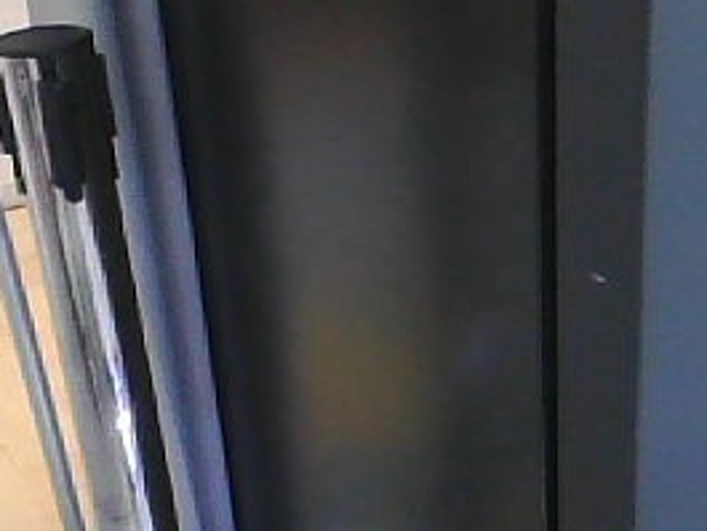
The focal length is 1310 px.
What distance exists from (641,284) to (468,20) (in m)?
0.173

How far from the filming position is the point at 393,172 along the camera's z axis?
32.29 inches

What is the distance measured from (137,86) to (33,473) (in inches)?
41.81

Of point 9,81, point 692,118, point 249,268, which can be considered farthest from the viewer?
point 249,268

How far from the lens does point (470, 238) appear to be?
75.4cm

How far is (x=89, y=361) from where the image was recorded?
3.077 ft

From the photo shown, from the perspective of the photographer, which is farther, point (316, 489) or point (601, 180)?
point (316, 489)

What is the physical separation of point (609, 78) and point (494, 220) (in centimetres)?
13.8

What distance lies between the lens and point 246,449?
1233mm

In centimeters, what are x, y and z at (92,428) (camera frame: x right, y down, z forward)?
(-18.9, 11.8, 95.8)

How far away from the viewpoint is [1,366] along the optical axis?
2.351 metres

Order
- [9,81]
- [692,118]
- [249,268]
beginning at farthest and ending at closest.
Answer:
[249,268] → [9,81] → [692,118]

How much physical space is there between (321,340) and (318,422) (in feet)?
0.274

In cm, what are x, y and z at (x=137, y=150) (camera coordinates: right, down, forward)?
(-18.2, -9.6, 112.8)

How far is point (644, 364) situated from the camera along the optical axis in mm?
645

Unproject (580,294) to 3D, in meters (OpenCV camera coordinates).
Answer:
(0.115, 0.015, 0.669)

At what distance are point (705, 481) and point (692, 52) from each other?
0.237 m

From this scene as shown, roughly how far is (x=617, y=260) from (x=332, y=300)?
0.355 meters

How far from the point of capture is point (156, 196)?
1162mm

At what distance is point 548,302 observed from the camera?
696 millimetres

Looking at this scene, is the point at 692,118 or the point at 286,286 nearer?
the point at 692,118

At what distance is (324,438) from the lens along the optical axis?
41.43 inches

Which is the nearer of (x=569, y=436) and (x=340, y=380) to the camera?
(x=569, y=436)
